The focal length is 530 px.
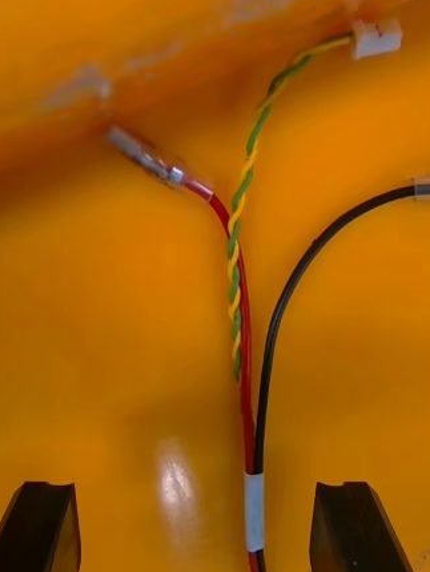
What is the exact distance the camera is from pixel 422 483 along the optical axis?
129 mm

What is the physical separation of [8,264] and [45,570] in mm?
56

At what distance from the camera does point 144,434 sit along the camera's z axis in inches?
4.82

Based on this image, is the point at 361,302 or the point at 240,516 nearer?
the point at 361,302

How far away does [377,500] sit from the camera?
0.099m

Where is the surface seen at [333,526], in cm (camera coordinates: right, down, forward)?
(2.0, 4.1, 9.4)

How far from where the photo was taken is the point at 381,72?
0.306ft

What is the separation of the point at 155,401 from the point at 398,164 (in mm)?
71

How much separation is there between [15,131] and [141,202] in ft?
0.088

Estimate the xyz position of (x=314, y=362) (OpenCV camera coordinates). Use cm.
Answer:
(2.2, 1.6, 11.6)

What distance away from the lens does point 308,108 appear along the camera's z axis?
0.313 feet

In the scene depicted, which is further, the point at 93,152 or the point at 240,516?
the point at 240,516

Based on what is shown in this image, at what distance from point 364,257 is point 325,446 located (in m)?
0.046

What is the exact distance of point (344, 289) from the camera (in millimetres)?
110

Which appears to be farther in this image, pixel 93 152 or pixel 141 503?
pixel 141 503

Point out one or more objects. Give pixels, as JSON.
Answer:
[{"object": "cables", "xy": [246, 418]}]

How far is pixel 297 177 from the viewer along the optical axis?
10.1 centimetres

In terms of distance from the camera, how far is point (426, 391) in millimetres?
120
